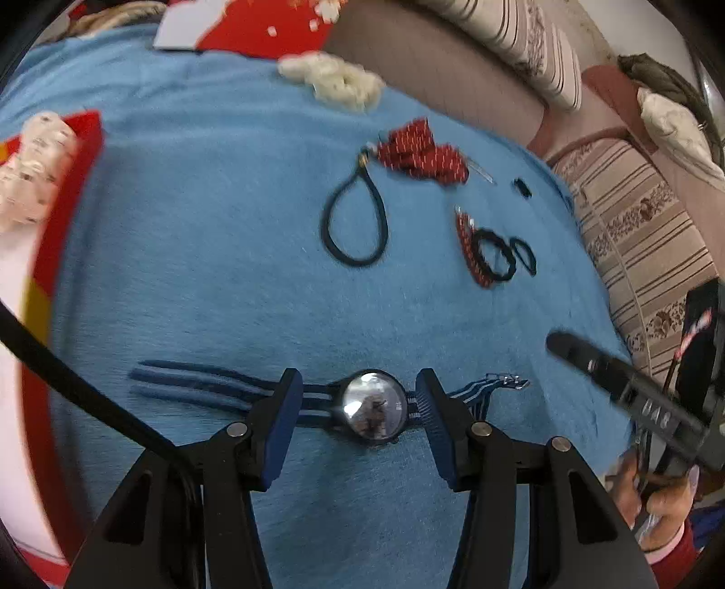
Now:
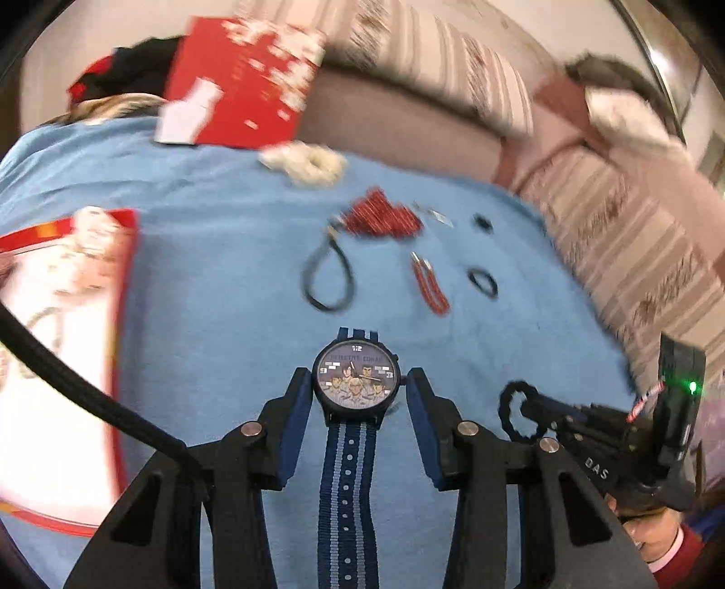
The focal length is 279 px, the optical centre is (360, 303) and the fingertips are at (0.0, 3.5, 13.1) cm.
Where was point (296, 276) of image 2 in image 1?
[314, 212]
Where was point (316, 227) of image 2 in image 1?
[343, 152]
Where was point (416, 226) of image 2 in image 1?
[461, 174]
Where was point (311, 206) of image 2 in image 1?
[339, 125]
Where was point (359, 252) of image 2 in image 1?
[395, 192]
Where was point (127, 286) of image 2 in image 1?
[71, 218]
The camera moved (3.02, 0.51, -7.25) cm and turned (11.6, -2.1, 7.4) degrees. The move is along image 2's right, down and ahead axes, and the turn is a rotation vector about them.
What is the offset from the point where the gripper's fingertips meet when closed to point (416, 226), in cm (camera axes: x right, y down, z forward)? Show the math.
Match in image 1: (461, 174)
Lens distortion: too large to triangulate
Depth by eye ≈ 34.8 cm
Right of the camera ≈ 7.3 cm
Down from the camera ≈ -10.0 cm
From the fingertips = (right, down, depth) - fingertips = (7.3, -10.0, 34.8) - (0.0, 3.5, 13.1) = (7.3, -13.5, 21.7) cm
Between the fingers? no
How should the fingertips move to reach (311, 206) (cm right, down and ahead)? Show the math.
Match in image 1: (339, 125)
Lens distortion: too large to triangulate
Depth by eye ≈ 33.1 cm
Right of the camera ≈ -6.1 cm
Down from the camera ≈ -12.2 cm
From the fingertips = (right, down, depth) - fingertips = (-6.1, -12.2, 33.1) - (0.0, 3.5, 13.1) = (-6.1, -15.7, 20.0) cm
Between the fingers? no
